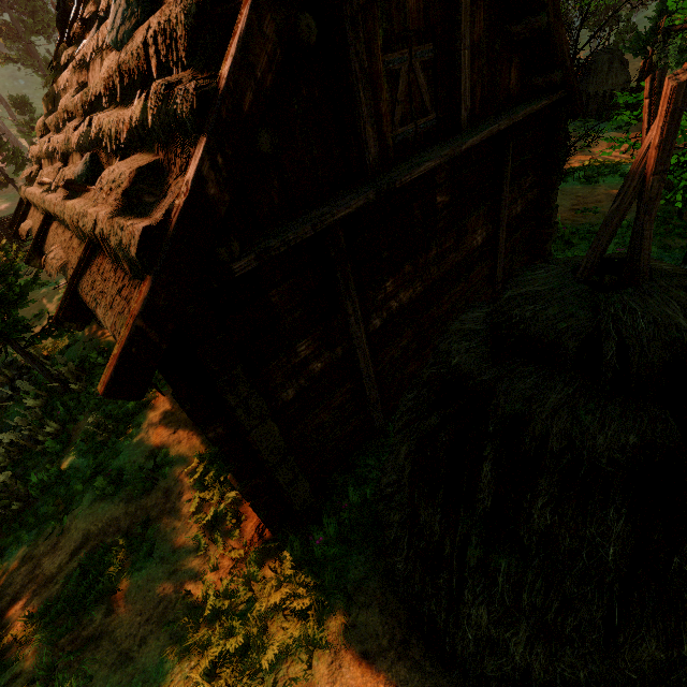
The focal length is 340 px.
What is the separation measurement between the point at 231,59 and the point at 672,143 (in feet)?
8.67

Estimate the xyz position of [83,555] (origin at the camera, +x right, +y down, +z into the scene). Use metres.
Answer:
(-3.98, 3.24, 5.25)

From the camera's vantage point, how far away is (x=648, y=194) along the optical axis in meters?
1.58

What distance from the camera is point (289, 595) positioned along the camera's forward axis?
3781 mm

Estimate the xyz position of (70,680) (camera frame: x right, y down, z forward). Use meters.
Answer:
(-2.94, 3.62, 3.70)

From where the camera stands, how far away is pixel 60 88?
7.41 m

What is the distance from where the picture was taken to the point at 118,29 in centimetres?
384

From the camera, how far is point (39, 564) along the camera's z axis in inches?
219

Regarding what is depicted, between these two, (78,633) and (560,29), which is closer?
(78,633)

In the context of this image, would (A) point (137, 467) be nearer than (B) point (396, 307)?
No

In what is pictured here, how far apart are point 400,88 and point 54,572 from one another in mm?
8456

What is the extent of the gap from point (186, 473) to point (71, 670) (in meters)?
2.60

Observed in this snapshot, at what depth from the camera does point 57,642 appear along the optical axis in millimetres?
4145

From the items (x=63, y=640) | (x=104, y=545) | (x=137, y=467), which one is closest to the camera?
(x=63, y=640)

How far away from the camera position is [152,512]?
555cm

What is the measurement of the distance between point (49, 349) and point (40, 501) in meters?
7.69

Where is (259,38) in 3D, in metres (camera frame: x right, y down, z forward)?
(-0.61, -2.19, 2.47)

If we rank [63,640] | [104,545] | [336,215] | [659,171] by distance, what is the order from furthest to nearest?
1. [104,545]
2. [63,640]
3. [336,215]
4. [659,171]

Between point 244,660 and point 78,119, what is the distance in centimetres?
816

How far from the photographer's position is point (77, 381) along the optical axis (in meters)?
10.3

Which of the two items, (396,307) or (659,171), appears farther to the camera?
(396,307)

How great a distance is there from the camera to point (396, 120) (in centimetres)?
440

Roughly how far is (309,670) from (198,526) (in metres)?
2.79
